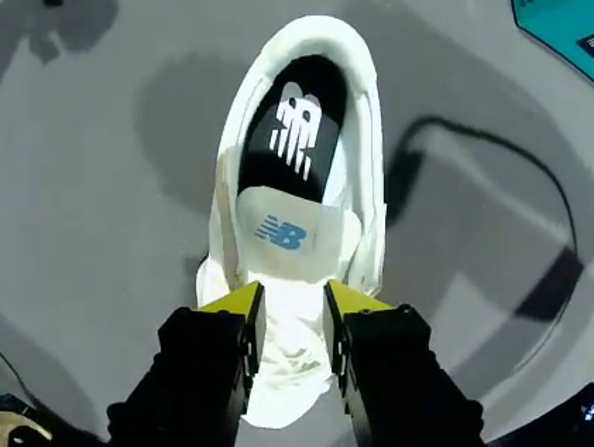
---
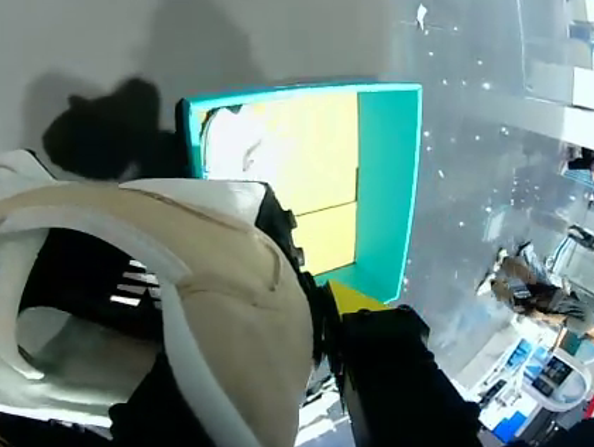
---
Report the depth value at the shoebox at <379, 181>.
481 millimeters

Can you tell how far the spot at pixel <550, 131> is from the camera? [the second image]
916 millimeters

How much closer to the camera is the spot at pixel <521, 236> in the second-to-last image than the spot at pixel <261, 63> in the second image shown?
123 millimeters

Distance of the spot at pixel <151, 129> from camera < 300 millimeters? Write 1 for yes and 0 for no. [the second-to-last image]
1

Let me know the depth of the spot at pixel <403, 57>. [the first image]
219 millimeters

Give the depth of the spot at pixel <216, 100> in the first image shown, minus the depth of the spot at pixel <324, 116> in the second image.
-242 millimeters

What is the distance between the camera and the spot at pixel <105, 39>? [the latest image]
278 millimeters

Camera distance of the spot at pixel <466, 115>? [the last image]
613 millimeters

